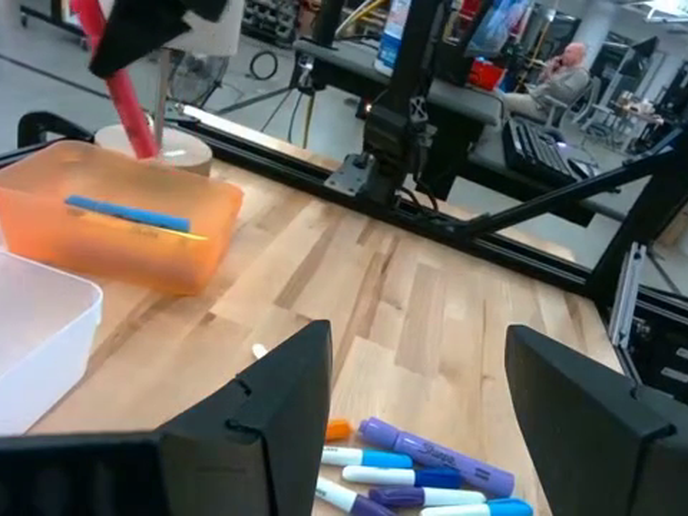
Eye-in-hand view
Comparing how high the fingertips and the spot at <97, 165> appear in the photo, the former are lower.
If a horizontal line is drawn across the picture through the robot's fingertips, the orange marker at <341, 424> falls below it.
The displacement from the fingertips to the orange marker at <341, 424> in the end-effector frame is 4.1 cm to the left, 17.5 cm down and 18.5 cm forward.
